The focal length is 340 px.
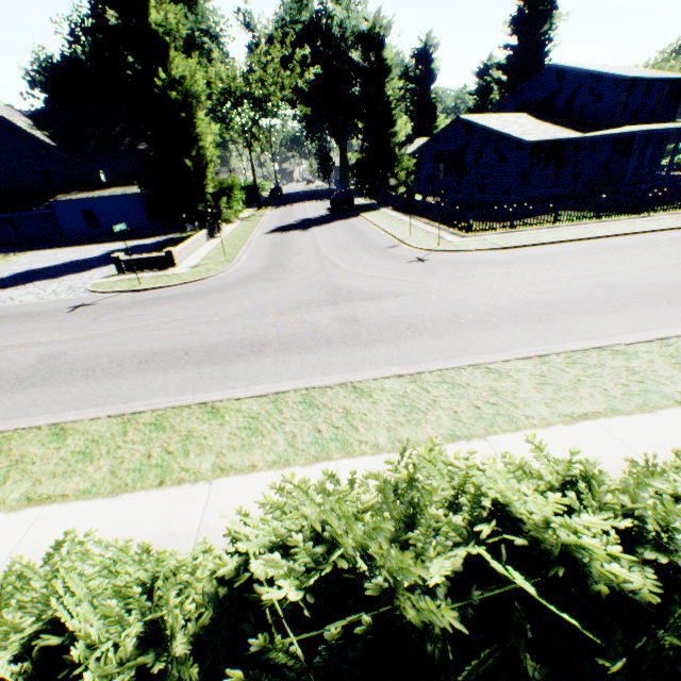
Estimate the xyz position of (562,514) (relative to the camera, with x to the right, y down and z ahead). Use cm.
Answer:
(209, 164, 321)

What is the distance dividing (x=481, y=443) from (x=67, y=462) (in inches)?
252

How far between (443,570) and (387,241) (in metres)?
18.3

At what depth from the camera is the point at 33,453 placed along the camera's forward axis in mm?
5609

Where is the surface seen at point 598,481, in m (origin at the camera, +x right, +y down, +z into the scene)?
(2.30, 1.26, 3.04)

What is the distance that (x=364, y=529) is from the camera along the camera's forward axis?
2893 mm

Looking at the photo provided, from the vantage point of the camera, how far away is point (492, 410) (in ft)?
18.4

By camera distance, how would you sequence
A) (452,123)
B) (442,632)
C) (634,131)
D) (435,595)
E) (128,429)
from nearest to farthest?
(442,632) < (435,595) < (128,429) < (634,131) < (452,123)

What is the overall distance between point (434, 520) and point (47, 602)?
3265mm

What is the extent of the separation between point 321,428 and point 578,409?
163 inches

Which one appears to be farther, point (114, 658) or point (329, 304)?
point (329, 304)

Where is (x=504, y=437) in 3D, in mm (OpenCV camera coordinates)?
(2440, 1445, 5055)

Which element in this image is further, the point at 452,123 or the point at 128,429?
the point at 452,123

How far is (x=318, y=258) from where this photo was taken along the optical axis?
1677 cm

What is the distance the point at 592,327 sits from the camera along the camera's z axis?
811cm

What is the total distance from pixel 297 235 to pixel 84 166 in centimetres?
2406

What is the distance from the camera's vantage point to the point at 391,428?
214 inches

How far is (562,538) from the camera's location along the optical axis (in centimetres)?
264

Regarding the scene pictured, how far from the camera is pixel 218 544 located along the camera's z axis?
3955 millimetres

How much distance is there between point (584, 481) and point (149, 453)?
575cm

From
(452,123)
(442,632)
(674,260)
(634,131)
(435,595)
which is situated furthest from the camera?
(452,123)

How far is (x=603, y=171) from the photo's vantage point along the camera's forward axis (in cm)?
2892

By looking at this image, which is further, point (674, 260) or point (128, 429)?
point (674, 260)
